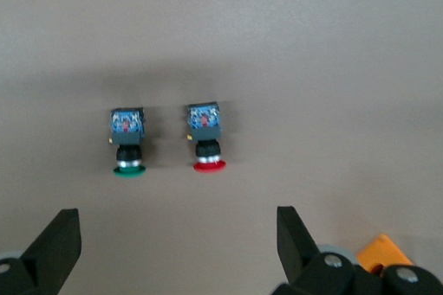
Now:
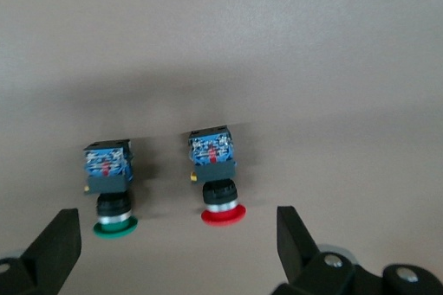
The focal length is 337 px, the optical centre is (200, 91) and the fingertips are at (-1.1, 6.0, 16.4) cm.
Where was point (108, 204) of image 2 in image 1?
[126, 152]
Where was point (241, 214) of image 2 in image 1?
[222, 167]
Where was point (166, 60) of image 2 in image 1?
[174, 51]
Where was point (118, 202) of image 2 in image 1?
[133, 151]
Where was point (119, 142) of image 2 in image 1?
[136, 108]
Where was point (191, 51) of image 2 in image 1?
[193, 45]
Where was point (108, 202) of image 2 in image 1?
[126, 151]
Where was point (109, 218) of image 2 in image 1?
[125, 162]
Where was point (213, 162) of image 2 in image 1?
[205, 126]
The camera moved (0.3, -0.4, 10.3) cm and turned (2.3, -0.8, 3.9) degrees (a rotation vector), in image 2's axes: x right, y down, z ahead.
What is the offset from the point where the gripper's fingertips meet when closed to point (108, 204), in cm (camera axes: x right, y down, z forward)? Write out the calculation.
Same point in image 1: (126, 152)
Lens distortion: small
Without the rotation = (126, 152) rotated by (-2.3, 0.8, -3.9) degrees = (135, 171)
Shift in y = 171 - 204 = -33 px
Pixels from centre = 171 - 91 = 80 px
Depth = (focal length * move down - pixels from centre * move ahead) / shift = (337 * (-0.4) - 80 * 10.3) / (-33) = (-134.8 - 824) / (-33) = -958.8 / (-33) = 29.1 cm
Right of the camera: about -8.0 cm
Down from the camera: about 9.9 cm
Offset = (right, down, depth) - fingertips = (-8.0, 9.9, 29.1) - (-1.1, 6.0, 16.4) = (-6.9, 3.9, 12.7) cm
If I closed now, would that point be between the fingertips? no
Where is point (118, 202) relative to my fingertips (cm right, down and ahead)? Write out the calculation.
Same point in image 1: (133, 151)
Lens distortion: small
Without the rotation = (133, 151) rotated by (-2.3, 0.8, -3.9) degrees = (142, 169)
Shift in y = 169 - 202 = -33 px
Pixels from centre = 169 - 91 = 78 px
Depth = (focal length * move down - pixels from centre * move ahead) / shift = (337 * (-0.4) - 78 * 10.3) / (-33) = (-134.8 - 803.4) / (-33) = -938.2 / (-33) = 28.4 cm
Right of the camera = (x - centre x) * depth / focal length = (118 - 200) * 28.4 / 337 = -6.9 cm
Down from the camera = (y - centre y) * depth / focal length = (202 - 91) * 28.4 / 337 = 9.4 cm
Offset = (right, down, depth) - fingertips = (-6.9, 9.4, 28.4) - (-1.1, 6.0, 16.4) = (-5.8, 3.4, 12.0) cm
If I closed now, would that point be between the fingertips? no
